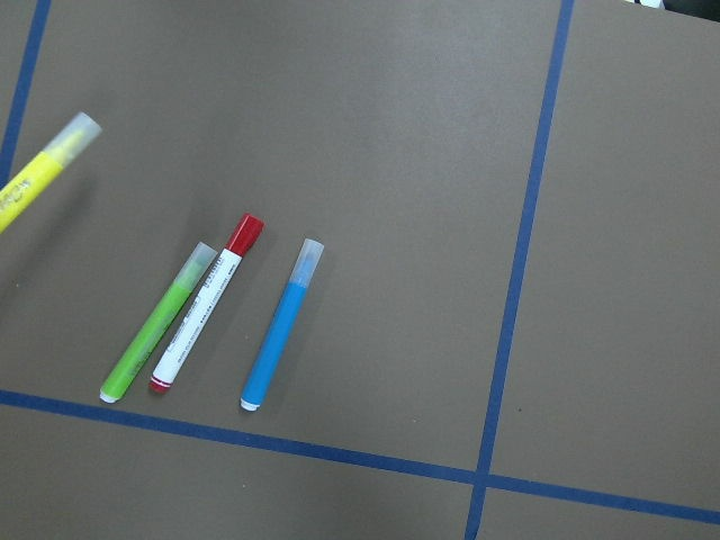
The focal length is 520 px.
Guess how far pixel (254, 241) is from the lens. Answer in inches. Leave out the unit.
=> 15.6
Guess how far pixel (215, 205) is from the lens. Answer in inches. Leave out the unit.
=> 15.6
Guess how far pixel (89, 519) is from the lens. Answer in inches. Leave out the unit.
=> 14.9
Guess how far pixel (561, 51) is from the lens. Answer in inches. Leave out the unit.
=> 16.6
